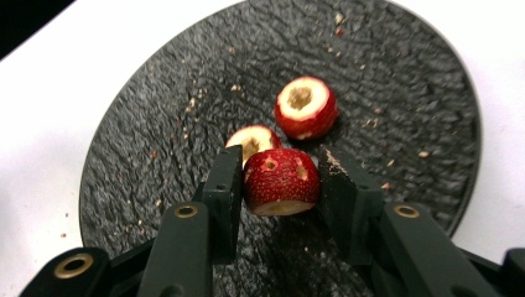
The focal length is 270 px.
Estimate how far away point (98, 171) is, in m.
0.164
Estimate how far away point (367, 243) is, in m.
0.073
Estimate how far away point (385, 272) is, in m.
0.064
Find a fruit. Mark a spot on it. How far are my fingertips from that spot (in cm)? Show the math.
Where the fingertips would meet: at (283, 169), depth ≈ 11.2 cm
Fruit: at (281, 181), depth ≈ 8.9 cm
Forward = object depth - fingertip depth = 8.9 - 11.2 = -2.3 cm
Right of the fingertips ≈ -0.2 cm
Down from the fingertips ≈ 0.2 cm
Straight-line distance = sqrt(forward^2 + right^2 + down^2) = sqrt((-2.3)^2 + (-0.2)^2 + 0.2^2) = 2.3 cm
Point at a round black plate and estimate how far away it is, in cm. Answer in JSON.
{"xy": [203, 89], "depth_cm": 18.2}
